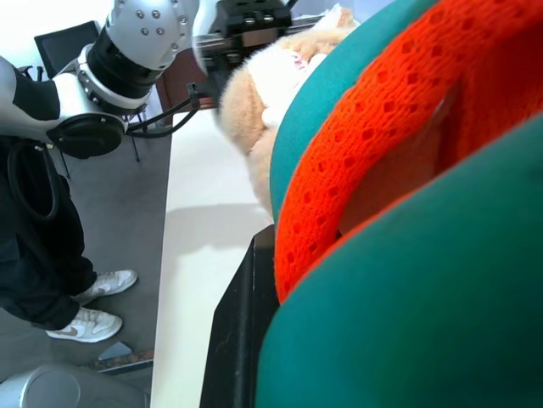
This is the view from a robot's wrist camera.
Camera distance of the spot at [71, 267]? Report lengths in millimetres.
927mm
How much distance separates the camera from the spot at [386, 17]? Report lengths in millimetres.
58mm
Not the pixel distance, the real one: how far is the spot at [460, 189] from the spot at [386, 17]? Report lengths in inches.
1.3in
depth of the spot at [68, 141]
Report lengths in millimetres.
294mm
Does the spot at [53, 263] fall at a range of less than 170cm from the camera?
yes
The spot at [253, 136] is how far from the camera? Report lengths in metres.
0.112m
